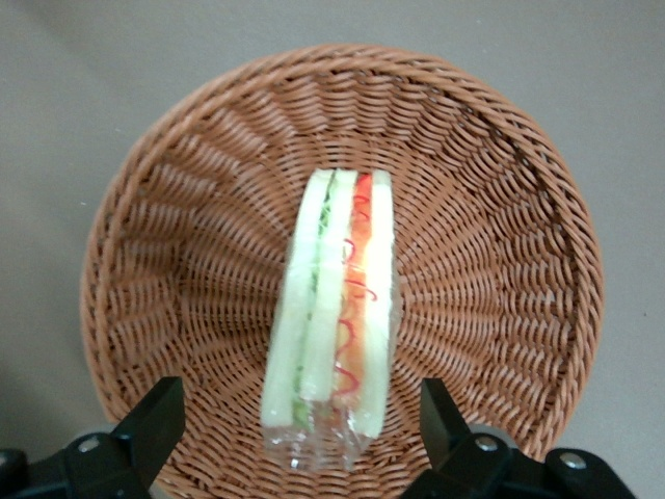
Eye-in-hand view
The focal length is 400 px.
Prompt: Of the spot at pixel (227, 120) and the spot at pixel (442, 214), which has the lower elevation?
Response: The spot at pixel (442, 214).

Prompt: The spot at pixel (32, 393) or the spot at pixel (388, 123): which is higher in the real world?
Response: The spot at pixel (388, 123).

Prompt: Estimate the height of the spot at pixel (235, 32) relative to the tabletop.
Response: 0.0 cm.

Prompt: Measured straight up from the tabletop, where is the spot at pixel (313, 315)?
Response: 10.1 cm.

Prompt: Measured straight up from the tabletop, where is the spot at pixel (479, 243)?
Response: 1.5 cm.

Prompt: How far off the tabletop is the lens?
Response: 27.4 cm.

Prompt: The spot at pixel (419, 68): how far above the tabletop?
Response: 5.5 cm.

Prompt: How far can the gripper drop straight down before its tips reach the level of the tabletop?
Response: 11.7 cm.

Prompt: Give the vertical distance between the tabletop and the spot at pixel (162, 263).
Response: 2.1 cm.

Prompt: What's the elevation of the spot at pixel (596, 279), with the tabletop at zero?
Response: 6.0 cm.

